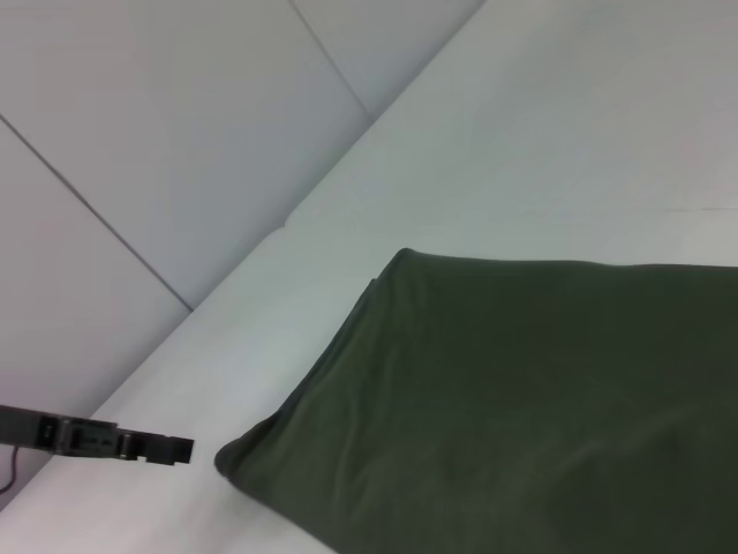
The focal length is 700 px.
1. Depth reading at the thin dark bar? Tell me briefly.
Roughly 45.5cm.
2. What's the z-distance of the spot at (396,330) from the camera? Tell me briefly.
I'd estimate 55.0cm.
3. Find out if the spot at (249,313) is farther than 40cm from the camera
yes
